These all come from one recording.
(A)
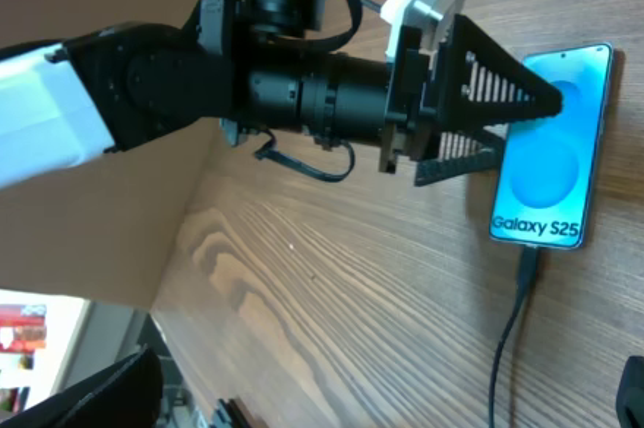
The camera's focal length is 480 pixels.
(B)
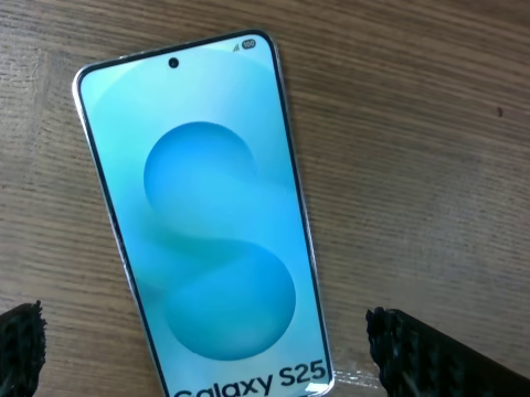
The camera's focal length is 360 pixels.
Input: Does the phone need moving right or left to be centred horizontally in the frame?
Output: right
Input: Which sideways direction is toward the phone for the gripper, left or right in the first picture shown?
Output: right
